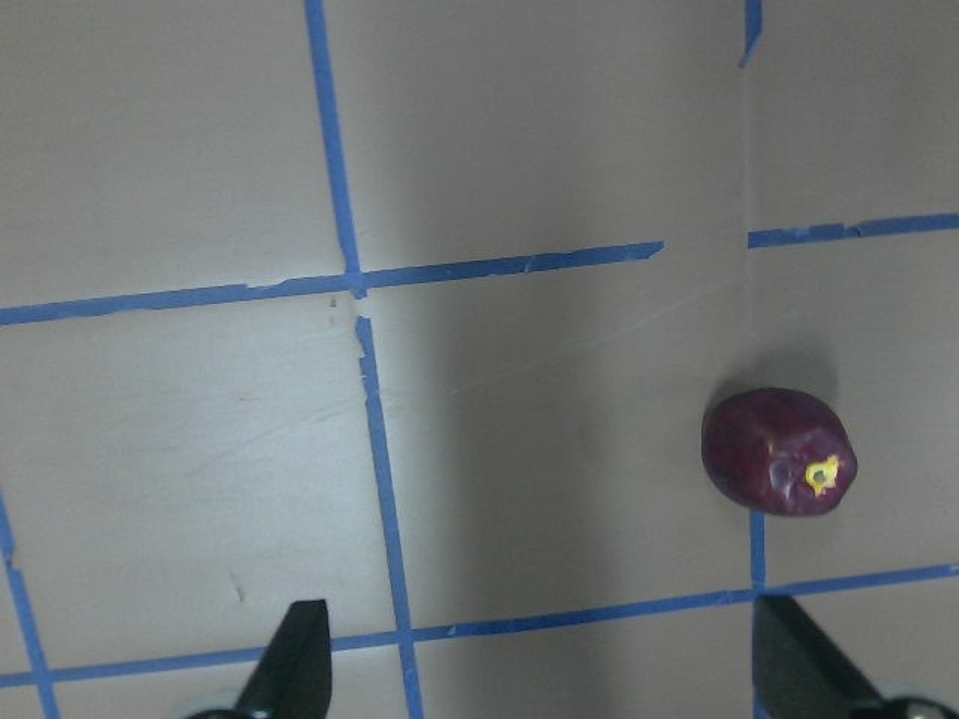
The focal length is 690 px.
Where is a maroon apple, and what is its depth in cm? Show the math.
Position in the image: (776, 453)
Edges: (702, 451), (853, 451)
Size in pixels = 853 - 702 = 151 px
Physical size ≈ 8.2 cm
Distance from the camera = focal length × physical size / size in pixels = 690 × 8.2 / 151 = 37.5 cm
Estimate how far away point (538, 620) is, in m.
0.47
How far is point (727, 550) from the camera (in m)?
0.47
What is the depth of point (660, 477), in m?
0.45
